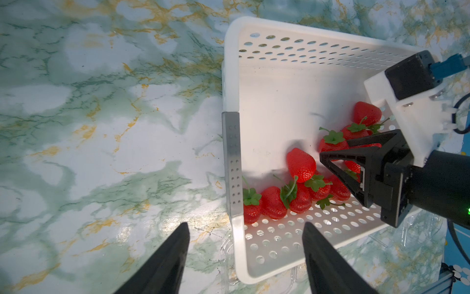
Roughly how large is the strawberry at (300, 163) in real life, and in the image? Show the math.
Physical size ≈ 3.6 cm
Endpoints: (290, 174), (309, 155)
Size in pixels = √((309 - 290)² + (174 - 155)²) = 27 px
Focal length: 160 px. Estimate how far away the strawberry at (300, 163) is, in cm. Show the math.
Depth = focal length · physical size / size in pixels = 160 · 3.6 / 27 = 21.3 cm
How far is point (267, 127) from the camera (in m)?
0.230
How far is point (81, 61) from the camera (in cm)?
15.3
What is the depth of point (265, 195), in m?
0.219
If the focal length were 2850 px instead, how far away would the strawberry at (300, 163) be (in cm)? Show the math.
Depth = focal length · physical size / size in pixels = 2850 · 3.6 / 27 = 380.0 cm
